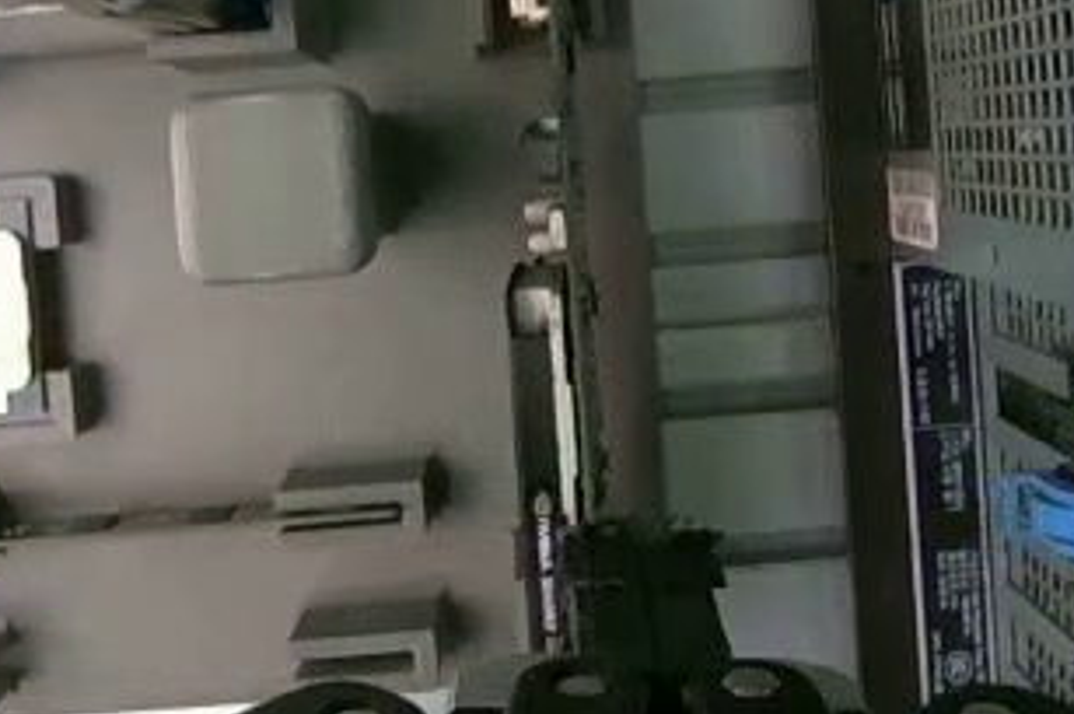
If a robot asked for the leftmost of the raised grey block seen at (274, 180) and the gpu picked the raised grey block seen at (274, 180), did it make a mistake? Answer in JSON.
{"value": "no"}
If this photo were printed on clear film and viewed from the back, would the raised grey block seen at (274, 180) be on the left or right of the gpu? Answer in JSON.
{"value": "right"}
